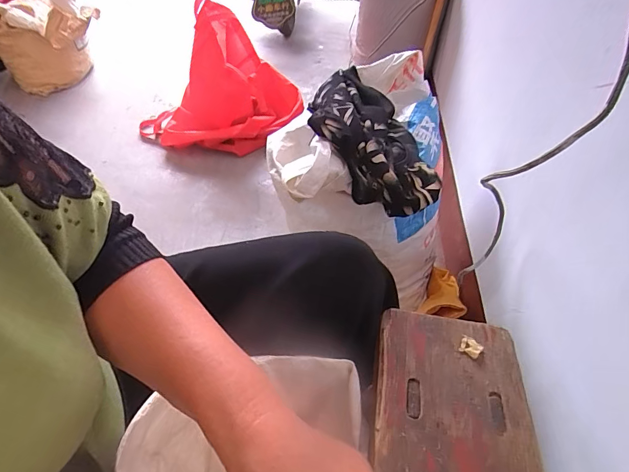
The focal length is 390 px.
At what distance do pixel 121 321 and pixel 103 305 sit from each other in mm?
16

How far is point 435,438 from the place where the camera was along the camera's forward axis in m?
0.34

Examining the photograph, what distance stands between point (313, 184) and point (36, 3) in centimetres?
175.3

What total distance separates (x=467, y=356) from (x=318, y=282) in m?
0.17

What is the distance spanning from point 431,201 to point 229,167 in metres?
0.88

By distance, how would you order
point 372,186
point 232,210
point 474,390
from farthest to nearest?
point 232,210, point 372,186, point 474,390

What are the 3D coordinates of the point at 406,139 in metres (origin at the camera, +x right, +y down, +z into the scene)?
(0.155, -0.164, 0.664)

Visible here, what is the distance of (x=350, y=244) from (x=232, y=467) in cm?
26.6

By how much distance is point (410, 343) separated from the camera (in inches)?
15.70

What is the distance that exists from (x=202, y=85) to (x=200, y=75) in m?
0.03

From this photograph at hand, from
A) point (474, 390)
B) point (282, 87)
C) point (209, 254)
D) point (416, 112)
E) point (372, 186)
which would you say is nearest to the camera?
point (474, 390)

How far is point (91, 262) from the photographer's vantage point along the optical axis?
0.26m

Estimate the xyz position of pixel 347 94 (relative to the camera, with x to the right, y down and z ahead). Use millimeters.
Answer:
(60, -260, 722)

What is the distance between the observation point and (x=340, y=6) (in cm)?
230.1

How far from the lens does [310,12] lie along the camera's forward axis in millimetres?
2471

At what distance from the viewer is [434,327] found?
413 mm

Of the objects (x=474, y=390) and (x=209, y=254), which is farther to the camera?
(x=209, y=254)

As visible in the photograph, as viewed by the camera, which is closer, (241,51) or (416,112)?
(416,112)

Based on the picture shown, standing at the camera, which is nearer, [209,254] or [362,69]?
[209,254]

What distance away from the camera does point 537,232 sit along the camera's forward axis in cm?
58.9

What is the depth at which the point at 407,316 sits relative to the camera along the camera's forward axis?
41.9 centimetres

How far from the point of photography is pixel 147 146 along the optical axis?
1.39 m

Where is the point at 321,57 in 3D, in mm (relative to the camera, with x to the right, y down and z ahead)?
(34, -904, 1991)
